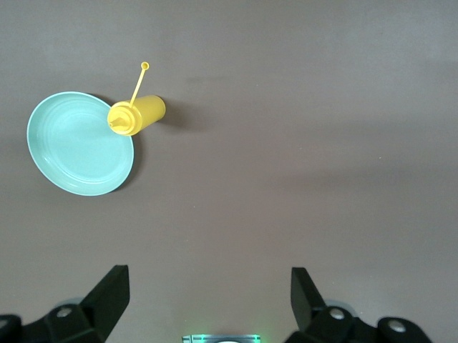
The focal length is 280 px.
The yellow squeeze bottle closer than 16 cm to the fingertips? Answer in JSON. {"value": false}
